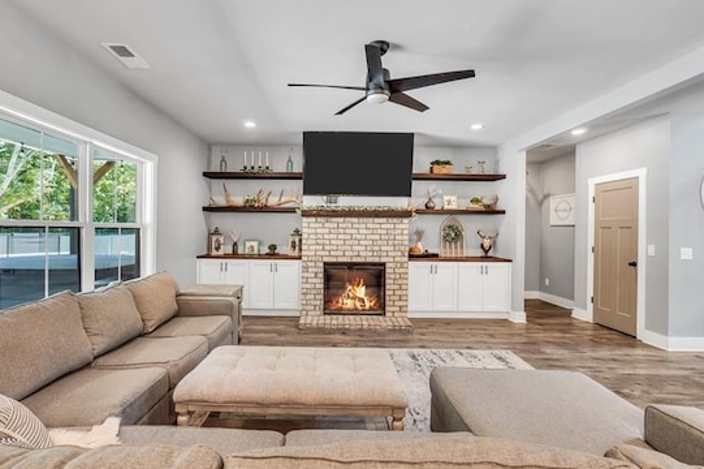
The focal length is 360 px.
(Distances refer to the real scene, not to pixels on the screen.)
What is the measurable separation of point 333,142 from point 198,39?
2630 millimetres

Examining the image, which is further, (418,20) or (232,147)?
(232,147)

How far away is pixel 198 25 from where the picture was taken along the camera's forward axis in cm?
220

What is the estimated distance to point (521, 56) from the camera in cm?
271

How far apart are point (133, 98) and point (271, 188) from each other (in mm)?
2453

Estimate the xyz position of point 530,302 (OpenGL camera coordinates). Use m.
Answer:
(3.05, -1.18, -6.42)

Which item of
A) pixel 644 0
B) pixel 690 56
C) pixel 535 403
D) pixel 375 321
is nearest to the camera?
pixel 535 403

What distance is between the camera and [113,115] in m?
2.98

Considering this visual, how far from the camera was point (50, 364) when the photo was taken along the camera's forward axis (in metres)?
1.70

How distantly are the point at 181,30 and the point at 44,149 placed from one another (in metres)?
1.30

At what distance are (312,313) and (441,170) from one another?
9.30 feet

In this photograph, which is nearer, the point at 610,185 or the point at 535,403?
the point at 535,403

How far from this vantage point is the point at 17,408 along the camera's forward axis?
107 cm

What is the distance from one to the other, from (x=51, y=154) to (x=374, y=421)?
2.95 m

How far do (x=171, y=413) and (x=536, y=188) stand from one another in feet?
22.1

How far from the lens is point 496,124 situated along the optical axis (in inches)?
175

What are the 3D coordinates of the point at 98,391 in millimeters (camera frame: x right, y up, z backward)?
(-1246, -767, -1663)

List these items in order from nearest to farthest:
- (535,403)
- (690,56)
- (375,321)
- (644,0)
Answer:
(535,403) < (644,0) < (690,56) < (375,321)

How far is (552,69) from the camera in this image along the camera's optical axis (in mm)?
2945

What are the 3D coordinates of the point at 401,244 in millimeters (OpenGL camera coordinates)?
(670, -132, -5037)

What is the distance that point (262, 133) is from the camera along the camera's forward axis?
478 centimetres

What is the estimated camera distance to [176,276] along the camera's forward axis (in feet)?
14.2

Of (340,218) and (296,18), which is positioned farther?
(340,218)
